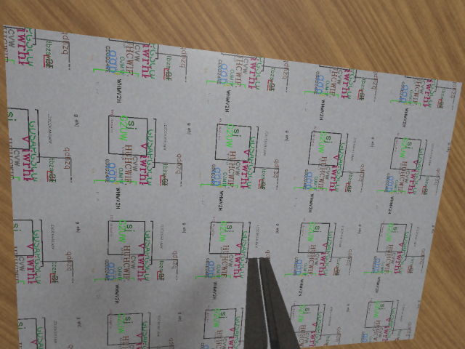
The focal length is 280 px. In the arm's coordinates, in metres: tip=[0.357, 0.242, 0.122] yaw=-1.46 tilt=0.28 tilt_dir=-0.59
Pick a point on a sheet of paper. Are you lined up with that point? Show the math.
Sheet of paper: pixel (213, 190)
Going straight down, the gripper lands at: (231, 215)
Error right in the image ≈ -0.011 m
Error up in the image ≈ 0.018 m
Image right, in the arm's axes = (cos(yaw), sin(yaw)) = (cos(-1.46), sin(-1.46)) = (0.111, -0.994)
Image up, in the arm's axes = (-sin(yaw), cos(yaw)) = (0.994, 0.111)
Move = error right * image right + error up * image up = -0.011 * (0.111, -0.994) + 0.018 * (0.994, 0.111) = (0.017, 0.013) m
Target = tip + move = (0.357, 0.242) + (0.017, 0.013) = (0.374, 0.255) m
Length of the move = sqrt(0.017^2 + 0.013^2) = 0.021 m
Lined up (within 0.02 m)? 0.021 >= 0.02, so no
